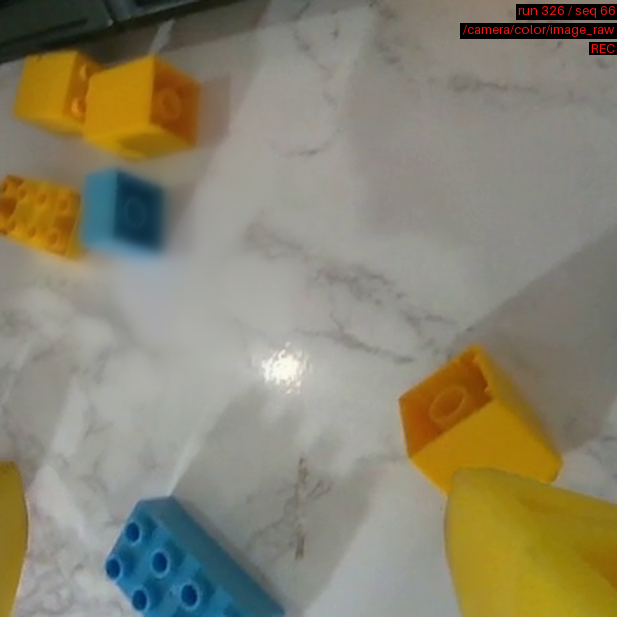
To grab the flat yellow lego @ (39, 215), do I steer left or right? left
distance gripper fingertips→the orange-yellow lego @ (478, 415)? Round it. 11 cm from the fingertips.
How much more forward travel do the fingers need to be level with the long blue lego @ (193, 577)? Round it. Around 10 cm to go.
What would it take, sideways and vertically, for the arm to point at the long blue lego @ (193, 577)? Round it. The move is 2 cm left and 13 cm down.
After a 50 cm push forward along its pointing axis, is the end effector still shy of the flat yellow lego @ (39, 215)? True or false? False
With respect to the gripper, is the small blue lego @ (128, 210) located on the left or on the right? Hmm, left.
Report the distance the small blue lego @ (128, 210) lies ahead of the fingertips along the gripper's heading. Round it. 21 cm ahead.
